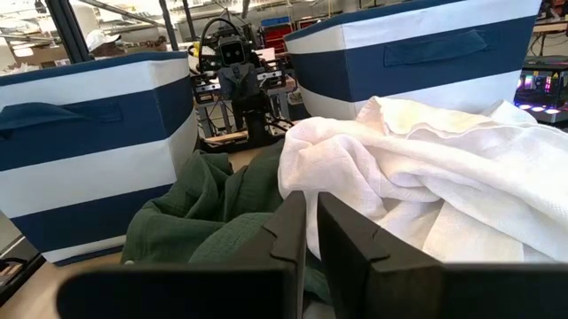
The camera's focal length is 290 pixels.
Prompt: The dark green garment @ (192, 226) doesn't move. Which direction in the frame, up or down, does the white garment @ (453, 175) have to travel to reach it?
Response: down

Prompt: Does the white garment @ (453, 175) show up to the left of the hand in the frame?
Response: no

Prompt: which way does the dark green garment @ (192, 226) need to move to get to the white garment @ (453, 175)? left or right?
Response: right

